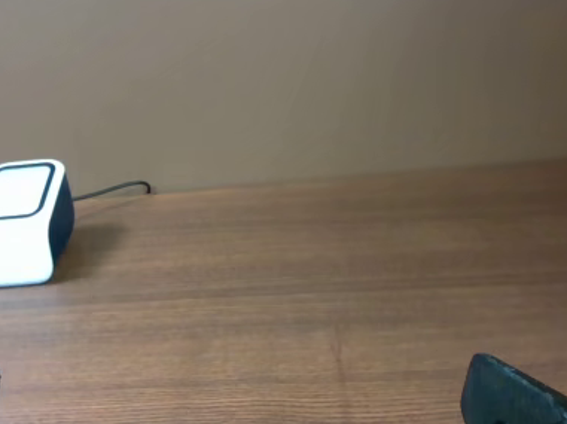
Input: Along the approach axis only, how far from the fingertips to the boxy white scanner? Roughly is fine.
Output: The boxy white scanner: 33 cm.
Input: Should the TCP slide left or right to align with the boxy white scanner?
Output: Left.
